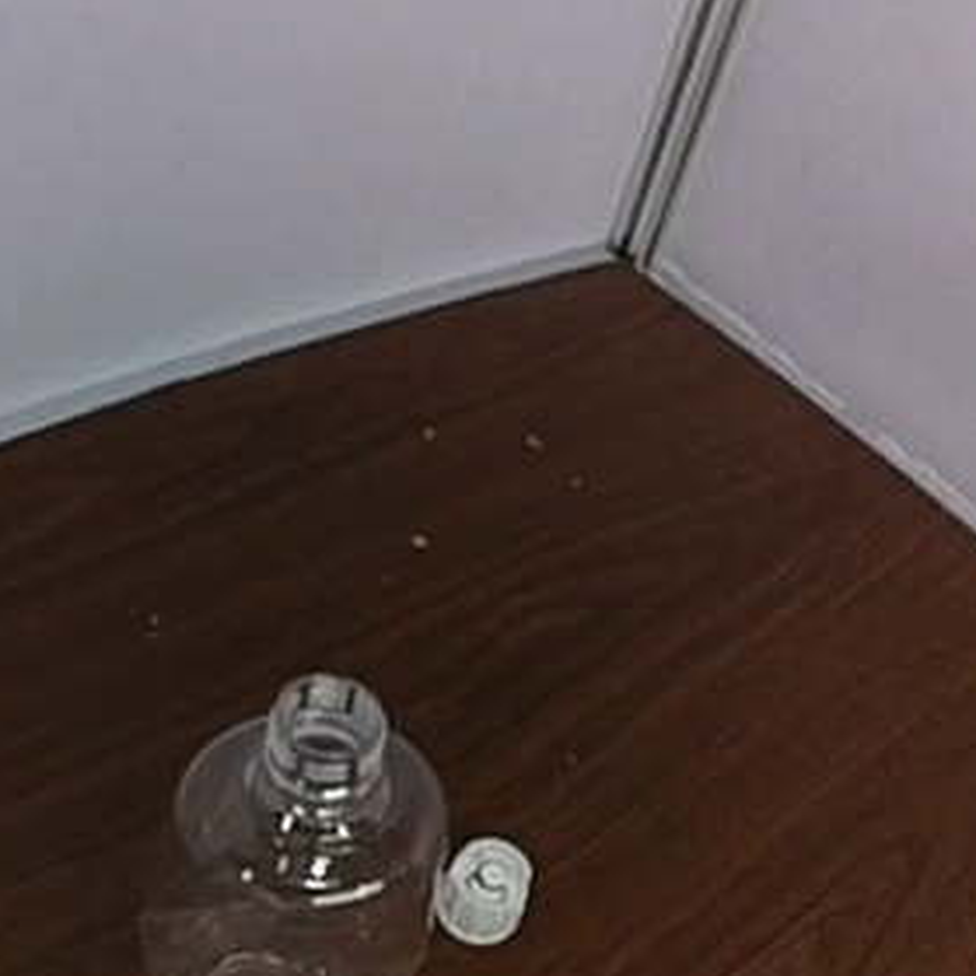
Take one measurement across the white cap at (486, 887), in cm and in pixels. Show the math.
Actual size ≈ 4.0 cm
Edges: (467, 944), (502, 841)
Apparent size = √((502 - 467)² + (944 - 841)²) = 109 px
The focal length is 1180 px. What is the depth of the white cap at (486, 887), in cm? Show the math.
Distance from the camera = focal length × actual size / apparent size = 1180 × 4.0 / 109 = 43.3 cm
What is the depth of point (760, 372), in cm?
74.5
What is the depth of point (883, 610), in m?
0.61
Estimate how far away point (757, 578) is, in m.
0.60
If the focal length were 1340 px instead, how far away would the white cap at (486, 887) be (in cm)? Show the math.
Distance from the camera = focal length × actual size / apparent size = 1340 × 4.0 / 109 = 49.2 cm
